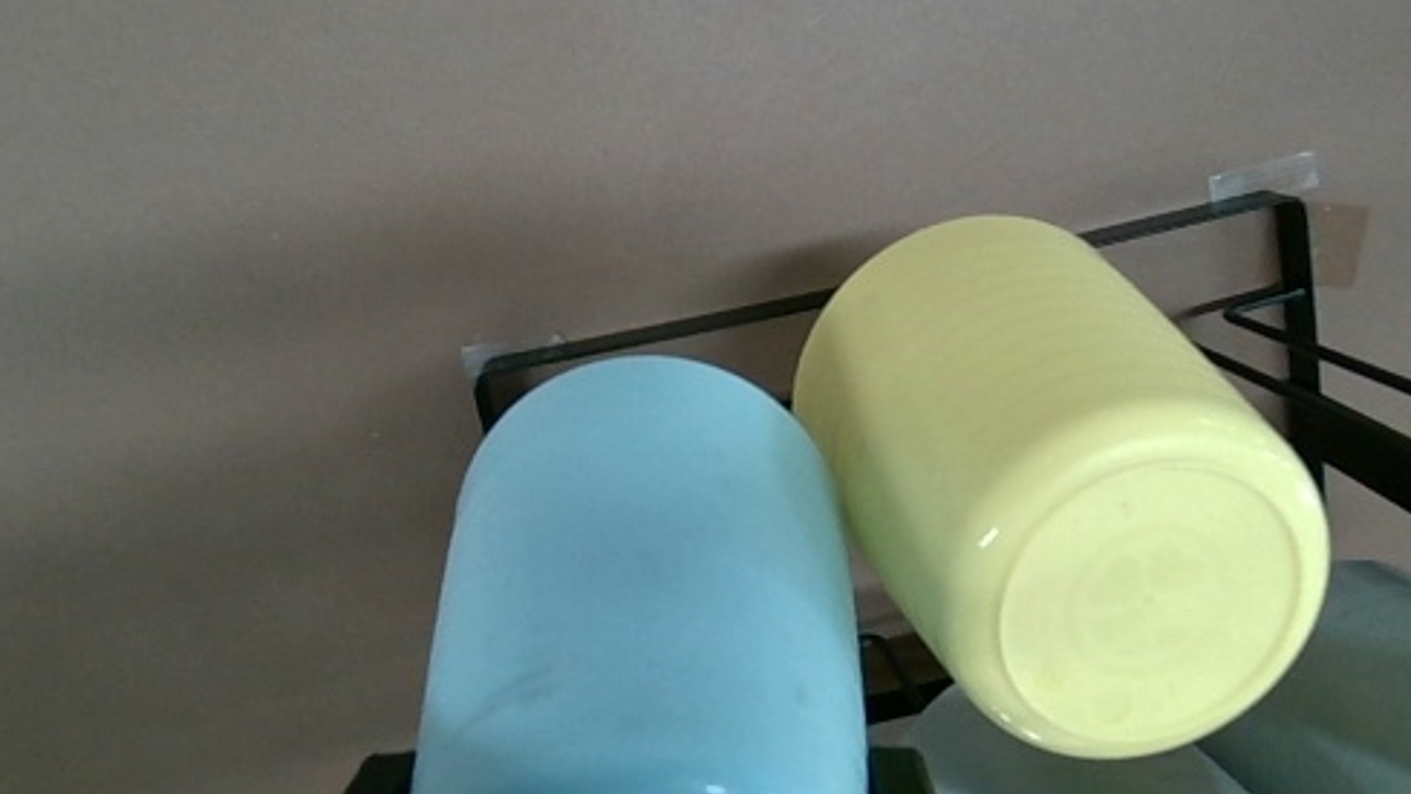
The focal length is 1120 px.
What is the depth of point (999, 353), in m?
0.171
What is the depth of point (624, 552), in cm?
14.9
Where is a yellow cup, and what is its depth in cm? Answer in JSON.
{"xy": [1100, 538], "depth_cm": 14.9}
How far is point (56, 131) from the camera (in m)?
0.277
